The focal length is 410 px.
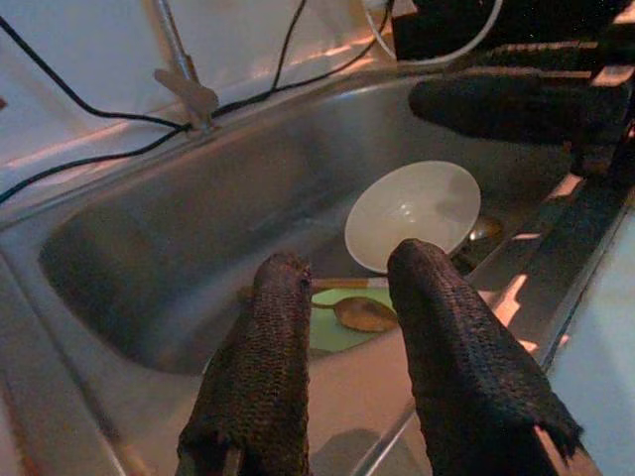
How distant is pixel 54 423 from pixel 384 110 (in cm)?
50.5

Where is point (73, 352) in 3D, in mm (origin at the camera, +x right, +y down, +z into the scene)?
(-103, 48, 167)

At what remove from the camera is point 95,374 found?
15.2 cm

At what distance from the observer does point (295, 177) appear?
539 millimetres

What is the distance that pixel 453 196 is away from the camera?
0.442m

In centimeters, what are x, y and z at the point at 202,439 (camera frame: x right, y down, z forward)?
(-1.7, 2.8, 5.7)

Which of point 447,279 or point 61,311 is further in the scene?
point 61,311

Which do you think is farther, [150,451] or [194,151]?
[194,151]

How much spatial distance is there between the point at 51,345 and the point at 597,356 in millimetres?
210

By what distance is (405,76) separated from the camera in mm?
531

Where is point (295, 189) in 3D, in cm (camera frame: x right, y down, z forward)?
(-3.3, -6.7, 54.4)

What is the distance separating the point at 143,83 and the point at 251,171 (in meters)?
0.165

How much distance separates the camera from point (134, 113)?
0.478 m

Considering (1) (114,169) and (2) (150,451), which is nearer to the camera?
(2) (150,451)

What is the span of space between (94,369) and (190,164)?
0.317 meters

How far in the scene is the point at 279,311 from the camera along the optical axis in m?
0.073

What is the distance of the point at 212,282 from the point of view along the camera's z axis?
464 mm

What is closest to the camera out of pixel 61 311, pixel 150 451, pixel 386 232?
pixel 150 451

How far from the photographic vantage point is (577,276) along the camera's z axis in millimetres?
142

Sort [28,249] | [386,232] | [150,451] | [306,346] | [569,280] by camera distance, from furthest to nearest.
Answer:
1. [386,232]
2. [28,249]
3. [569,280]
4. [150,451]
5. [306,346]

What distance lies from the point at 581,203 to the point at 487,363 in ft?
0.494

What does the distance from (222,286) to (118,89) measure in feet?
0.845

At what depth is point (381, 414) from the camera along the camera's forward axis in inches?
4.39
